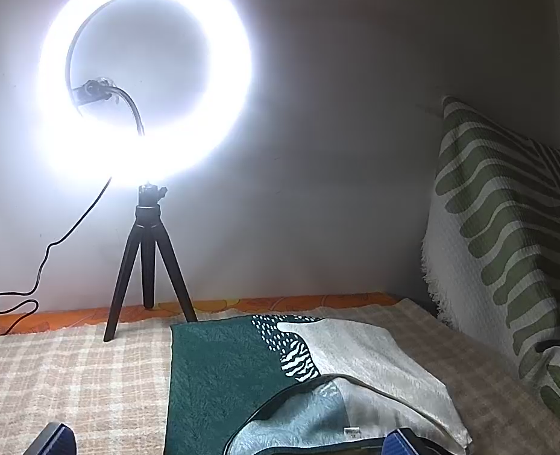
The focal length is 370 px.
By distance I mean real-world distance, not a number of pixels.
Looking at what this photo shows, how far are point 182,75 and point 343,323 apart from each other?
0.435m

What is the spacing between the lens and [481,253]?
61.5 centimetres

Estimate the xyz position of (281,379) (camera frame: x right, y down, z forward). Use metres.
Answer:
(0.003, 0.138, 0.318)

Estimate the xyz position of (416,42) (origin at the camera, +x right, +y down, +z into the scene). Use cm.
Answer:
(32.3, -44.5, 75.0)

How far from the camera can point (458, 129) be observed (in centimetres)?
71.5

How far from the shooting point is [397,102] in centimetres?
74.0

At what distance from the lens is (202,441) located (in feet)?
0.805

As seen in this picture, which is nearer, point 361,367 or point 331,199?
point 361,367

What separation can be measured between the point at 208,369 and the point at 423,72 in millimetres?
783

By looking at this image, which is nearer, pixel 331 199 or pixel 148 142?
pixel 148 142

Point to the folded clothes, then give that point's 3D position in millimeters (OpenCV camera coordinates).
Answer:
[283,406], at (6, 154, 296)

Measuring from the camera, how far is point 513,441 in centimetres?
31.2

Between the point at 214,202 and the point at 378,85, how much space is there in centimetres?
42.2

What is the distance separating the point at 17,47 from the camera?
0.427 meters

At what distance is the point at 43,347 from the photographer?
1.201ft

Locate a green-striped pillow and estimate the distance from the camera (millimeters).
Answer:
(518, 237), 556 millimeters

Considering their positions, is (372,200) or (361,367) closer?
(361,367)

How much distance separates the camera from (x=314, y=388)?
1.028 ft

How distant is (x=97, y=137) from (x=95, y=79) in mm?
103
